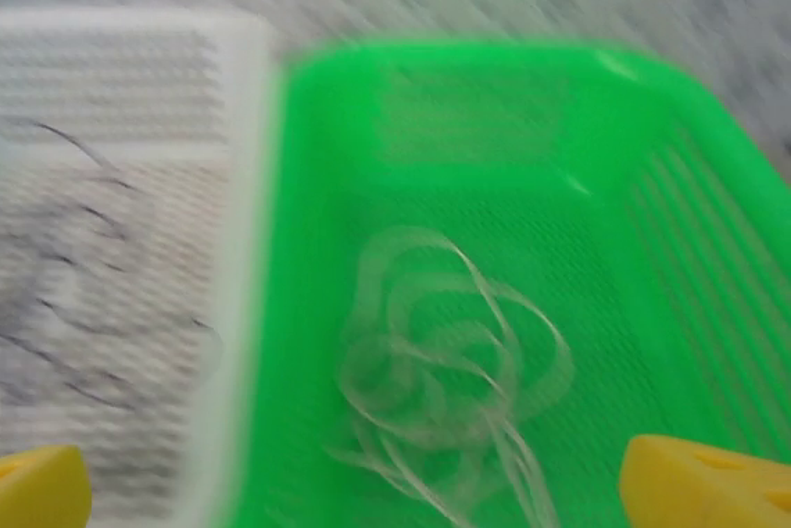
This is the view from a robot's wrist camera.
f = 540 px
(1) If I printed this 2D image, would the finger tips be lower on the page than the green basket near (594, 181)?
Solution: Yes.
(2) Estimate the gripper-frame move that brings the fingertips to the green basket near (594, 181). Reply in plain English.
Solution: It's 17.9 cm right, 4.2 cm down and 30.9 cm forward.
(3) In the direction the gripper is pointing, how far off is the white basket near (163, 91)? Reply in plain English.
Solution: That'd be 33.3 cm.
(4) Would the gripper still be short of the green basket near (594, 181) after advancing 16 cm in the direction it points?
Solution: Yes
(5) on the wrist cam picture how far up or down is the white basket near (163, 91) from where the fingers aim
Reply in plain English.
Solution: Moving 1.8 cm up aligns it.
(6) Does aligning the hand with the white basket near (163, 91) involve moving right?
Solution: No
